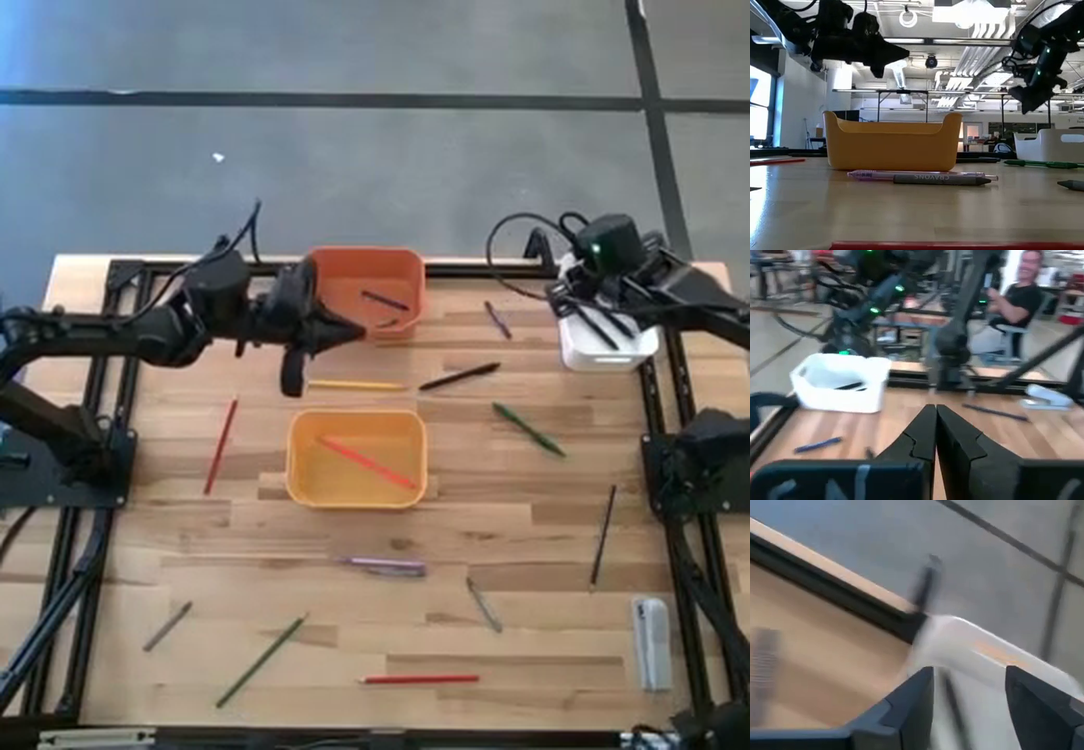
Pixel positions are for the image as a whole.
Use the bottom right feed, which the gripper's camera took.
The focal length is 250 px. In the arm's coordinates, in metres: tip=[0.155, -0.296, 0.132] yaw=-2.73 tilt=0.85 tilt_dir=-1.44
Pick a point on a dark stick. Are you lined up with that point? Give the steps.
Dark stick: at (956, 714)
Going straight down, the gripper lands at: (914, 717)
Error right in the image: about 0.040 m
Error up in the image: about 0.004 m
Image right, in the arm's axes = (cos(yaw), sin(yaw)) = (cos(-2.73), sin(-2.73)) = (-0.916, -0.400)
Image up, in the arm's axes = (-sin(yaw), cos(yaw)) = (0.400, -0.916)
Move = error right * image right + error up * image up = 0.040 * (-0.916, -0.400) + 0.004 * (0.400, -0.916) = (-0.035, -0.020) m
Target = tip + move = (0.155, -0.296) + (-0.035, -0.020) = (0.120, -0.316) m
Length of the move = sqrt((-0.035)^2 + (-0.020)^2) = 0.040 m
Lined up (within 0.02 m)? 0.040 >= 0.02, so no
